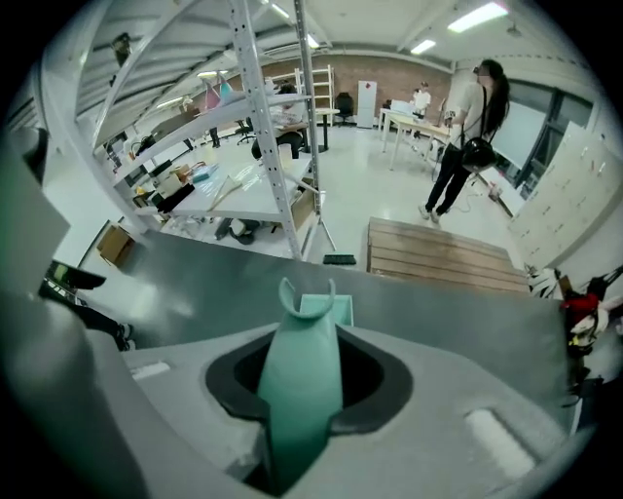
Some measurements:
Input: From the camera, how far is point 328,201? A rough figure will do. Write numbers in words.
Output: One thousand five hundred ninety-nine millimetres.
Input: Does the camera see point 271,225 from a shorter distance than point 206,286?
Output: No.
Input: Depth reading at point 197,179? A rough figure will do. Write numbers in words.
Output: Nine hundred forty-eight millimetres.
Input: What's the straight distance from point 197,179 over to point 429,145? A rough figure will do. Write numbers in words.
Output: Three thousand six hundred fifty-six millimetres.
Input: What's the distance from my viewpoint to point 429,145? A rough figure will do. Write numbers in words.
Output: Two thousand twenty-six millimetres.
Input: Distance of point 306,279 from the lens? A rough figure will do. Write numbers in words.
Output: Seven hundred fifty-one millimetres.
Input: Depth of point 329,200 from the viewer? A rough figure will do. Write numbers in words.
Output: One thousand six hundred ten millimetres.
